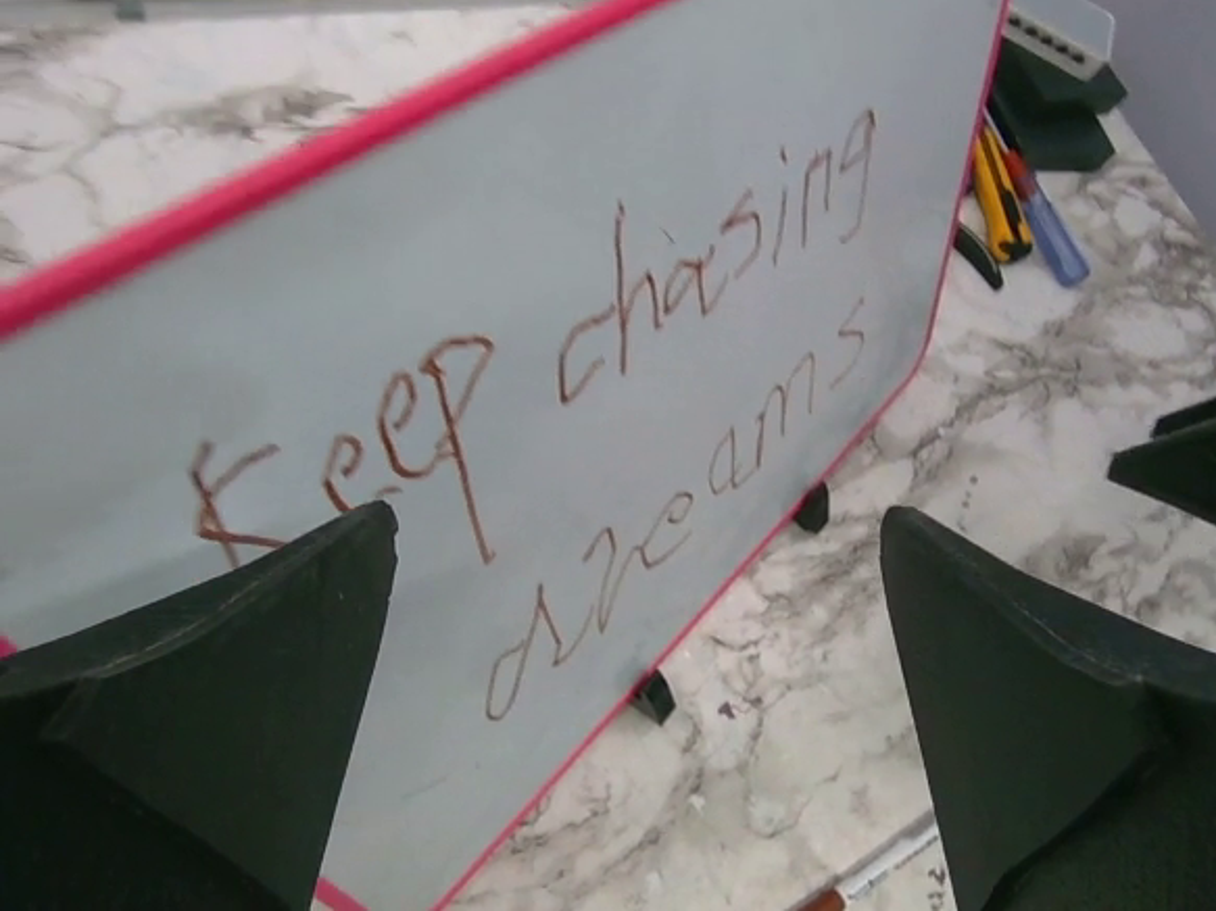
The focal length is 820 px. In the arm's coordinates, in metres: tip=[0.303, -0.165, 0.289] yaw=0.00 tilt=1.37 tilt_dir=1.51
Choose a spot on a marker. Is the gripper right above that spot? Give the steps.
Marker: pixel (891, 849)
Spot straight below the gripper: (515, 686)
Error right in the picture ~ 0.208 m
Error up in the picture ~ -0.052 m
Picture right, in the arm's axes = (cos(yaw), sin(yaw)) = (cos(0.00), sin(0.00)) = (1.000, 0.000)
Picture up, in the arm's axes = (-sin(yaw), cos(yaw)) = (0.000, 1.000)
Move = error right * picture right + error up * picture up = 0.208 * (1.000, 0.000) + (-0.052) * (0.000, 1.000) = (0.208, -0.052) m
Target = tip + move = (0.303, -0.165) + (0.208, -0.052) = (0.511, -0.217) m
Distance to move = sqrt(0.208**2 + (-0.052)**2) = 0.214 m
Lined up (within 0.02 m)? 0.214 >= 0.02, so no
